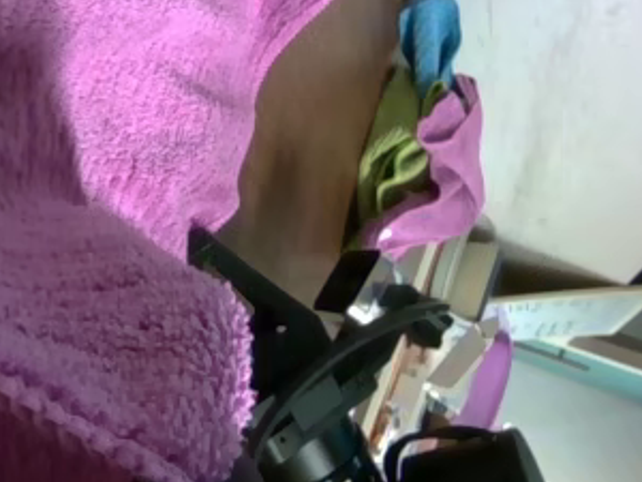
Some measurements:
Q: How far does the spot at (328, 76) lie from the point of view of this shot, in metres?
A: 0.49 m.
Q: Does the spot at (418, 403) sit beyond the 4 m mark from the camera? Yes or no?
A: No.
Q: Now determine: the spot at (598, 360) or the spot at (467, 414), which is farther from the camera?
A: The spot at (598, 360).
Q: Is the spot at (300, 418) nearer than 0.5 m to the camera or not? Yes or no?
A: Yes.
